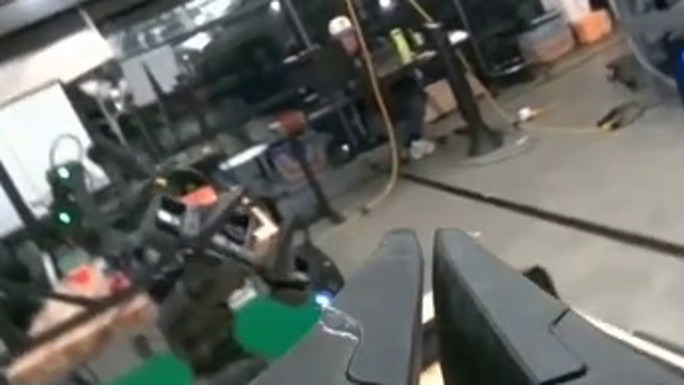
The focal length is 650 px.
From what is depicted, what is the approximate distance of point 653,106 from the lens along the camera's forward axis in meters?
3.829

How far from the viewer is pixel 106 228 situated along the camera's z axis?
1.907m

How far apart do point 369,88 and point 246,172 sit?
113.7cm

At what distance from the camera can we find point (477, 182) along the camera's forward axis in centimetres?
403.9

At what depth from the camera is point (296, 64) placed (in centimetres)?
438.6

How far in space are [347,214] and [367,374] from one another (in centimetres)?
458.7

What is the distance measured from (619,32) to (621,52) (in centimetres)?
77.5

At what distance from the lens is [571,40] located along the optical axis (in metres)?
5.517

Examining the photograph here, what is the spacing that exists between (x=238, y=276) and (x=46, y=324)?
1.493 m

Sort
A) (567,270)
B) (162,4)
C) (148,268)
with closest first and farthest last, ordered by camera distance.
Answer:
(148,268) < (567,270) < (162,4)

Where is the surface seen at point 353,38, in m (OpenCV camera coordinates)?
(0.085, -1.035, 4.306)

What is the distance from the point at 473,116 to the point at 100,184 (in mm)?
3064

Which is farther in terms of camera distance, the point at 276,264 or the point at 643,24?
the point at 643,24

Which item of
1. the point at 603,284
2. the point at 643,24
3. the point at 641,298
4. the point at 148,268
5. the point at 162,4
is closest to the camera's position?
the point at 148,268

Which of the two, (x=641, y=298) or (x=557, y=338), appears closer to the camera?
(x=557, y=338)

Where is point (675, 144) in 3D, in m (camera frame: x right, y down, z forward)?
(1.711, -0.246, 3.224)

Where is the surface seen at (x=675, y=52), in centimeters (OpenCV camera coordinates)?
(173.4, -72.6, 323.5)

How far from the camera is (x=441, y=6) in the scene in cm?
508.9

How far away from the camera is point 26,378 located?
1.718m

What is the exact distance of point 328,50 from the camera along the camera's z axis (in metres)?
4.314

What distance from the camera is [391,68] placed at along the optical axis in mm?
4455

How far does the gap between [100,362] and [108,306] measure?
15.0 cm

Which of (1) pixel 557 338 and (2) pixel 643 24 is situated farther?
(2) pixel 643 24
